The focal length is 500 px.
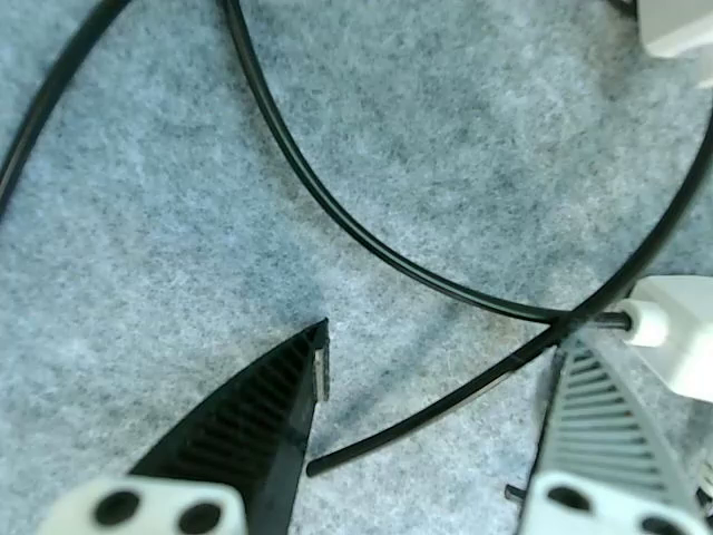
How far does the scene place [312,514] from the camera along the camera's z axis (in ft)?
0.47

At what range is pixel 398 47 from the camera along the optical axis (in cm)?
10.7

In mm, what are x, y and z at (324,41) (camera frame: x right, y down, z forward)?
(-6, -47, 106)

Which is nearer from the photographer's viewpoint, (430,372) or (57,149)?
(57,149)

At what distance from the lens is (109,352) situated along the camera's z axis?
0.402 ft

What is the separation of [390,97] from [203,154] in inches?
1.69

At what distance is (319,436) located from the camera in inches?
5.30

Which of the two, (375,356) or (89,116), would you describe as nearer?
(89,116)

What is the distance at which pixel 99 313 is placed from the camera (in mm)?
119

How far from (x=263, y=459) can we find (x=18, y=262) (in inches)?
2.95

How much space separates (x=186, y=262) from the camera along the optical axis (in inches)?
4.62

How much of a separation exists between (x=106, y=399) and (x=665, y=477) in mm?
120

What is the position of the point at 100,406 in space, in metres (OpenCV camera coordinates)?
(-0.064, 0.035, 0.127)

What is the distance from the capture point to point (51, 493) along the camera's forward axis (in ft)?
0.44

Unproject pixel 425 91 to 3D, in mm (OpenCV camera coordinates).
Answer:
(15, -39, 110)

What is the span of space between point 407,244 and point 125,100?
6.9 centimetres

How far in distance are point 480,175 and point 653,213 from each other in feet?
0.15

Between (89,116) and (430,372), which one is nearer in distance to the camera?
(89,116)

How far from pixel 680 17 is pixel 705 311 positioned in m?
0.06

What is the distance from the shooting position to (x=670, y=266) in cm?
12.9

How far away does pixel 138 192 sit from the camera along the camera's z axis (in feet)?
0.37
